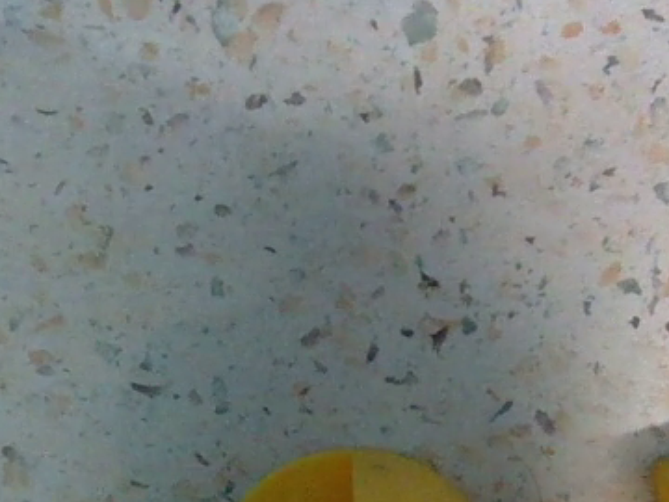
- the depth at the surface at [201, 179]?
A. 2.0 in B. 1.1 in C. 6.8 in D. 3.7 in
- D. 3.7 in
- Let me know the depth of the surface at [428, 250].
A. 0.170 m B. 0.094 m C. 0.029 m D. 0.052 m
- B. 0.094 m
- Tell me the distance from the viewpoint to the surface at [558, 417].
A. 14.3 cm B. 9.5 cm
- B. 9.5 cm
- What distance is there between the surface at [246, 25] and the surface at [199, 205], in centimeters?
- 2.3 cm
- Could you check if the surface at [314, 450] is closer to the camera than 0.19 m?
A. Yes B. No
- A. Yes
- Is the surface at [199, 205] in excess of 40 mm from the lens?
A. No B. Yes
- B. Yes
